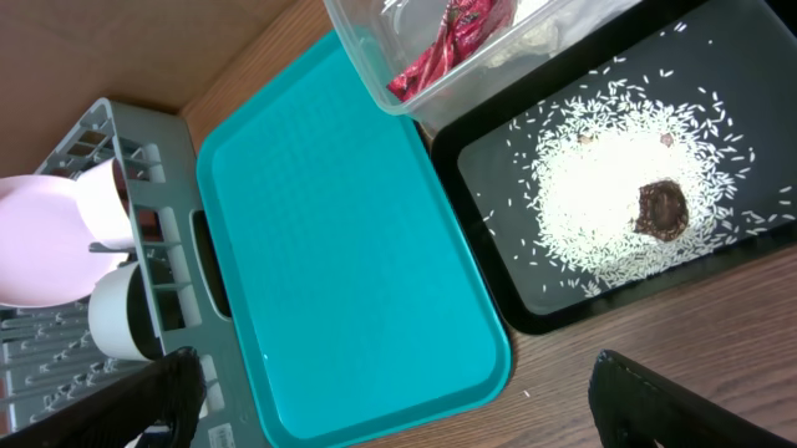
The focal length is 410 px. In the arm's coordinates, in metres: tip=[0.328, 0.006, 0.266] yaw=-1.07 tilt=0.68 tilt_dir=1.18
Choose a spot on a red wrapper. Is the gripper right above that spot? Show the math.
Red wrapper: pixel (477, 20)
Going straight down, the gripper lands at: (545, 289)
Offset right in the image ≈ -0.037 m
Offset up in the image ≈ 0.213 m
Image right, in the arm's axes = (cos(yaw), sin(yaw)) = (cos(-1.07), sin(-1.07)) = (0.480, -0.877)
Image up, in the arm's axes = (-sin(yaw), cos(yaw)) = (0.877, 0.480)
Move = offset right · image right + offset up · image up = -0.037 · (0.480, -0.877) + 0.213 · (0.877, 0.480) = (0.169, 0.135) m
New position = tip + move = (0.328, 0.006) + (0.169, 0.135) = (0.497, 0.141) m
Length of the move = √(0.169² + 0.135²) = 0.216 m
Lined up (within 0.02 m)? 0.216 ≥ 0.02, so no
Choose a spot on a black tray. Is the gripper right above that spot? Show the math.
Black tray: pixel (742, 62)
Going straight down, the gripper lands at: (545, 289)
Offset right in the image ≈ 0.138 m
Offset up in the image ≈ 0.164 m
Image right, in the arm's axes = (cos(yaw), sin(yaw)) = (cos(-1.07), sin(-1.07)) = (0.480, -0.877)
Image up, in the arm's axes = (-sin(yaw), cos(yaw)) = (0.877, 0.480)
Move = offset right · image right + offset up · image up = 0.138 · (0.480, -0.877) + 0.164 · (0.877, 0.480) = (0.210, -0.042) m
New position = tip + move = (0.328, 0.006) + (0.210, -0.042) = (0.538, -0.036) m
Length of the move = √(0.210² + (-0.042)²) = 0.214 m
Lined up (within 0.02 m)? 0.214 ≥ 0.02, so no
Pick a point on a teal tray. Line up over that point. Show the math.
Teal tray: pixel (375, 344)
Going straight down, the gripper lands at: (545, 289)
Offset right in the image ≈ -0.164 m
Offset up in the image ≈ -0.062 m
Image right, in the arm's axes = (cos(yaw), sin(yaw)) = (cos(-1.07), sin(-1.07)) = (0.480, -0.877)
Image up, in the arm's axes = (-sin(yaw), cos(yaw)) = (0.877, 0.480)
Move = offset right · image right + offset up · image up = -0.164 · (0.480, -0.877) + (-0.062) · (0.877, 0.480) = (-0.133, 0.114) m
New position = tip + move = (0.328, 0.006) + (-0.133, 0.114) = (0.195, 0.120) m
Length of the move = √((-0.133)² + 0.114²) = 0.175 m
Lined up before the move (within 0.02 m)? 0.175 ≥ 0.02, so no
